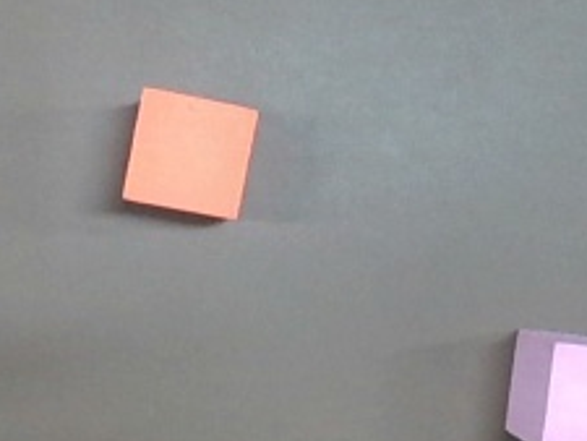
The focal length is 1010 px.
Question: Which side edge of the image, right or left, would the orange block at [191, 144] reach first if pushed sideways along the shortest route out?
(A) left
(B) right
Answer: (A)

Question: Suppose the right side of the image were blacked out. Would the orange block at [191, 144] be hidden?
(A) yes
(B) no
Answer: (B)

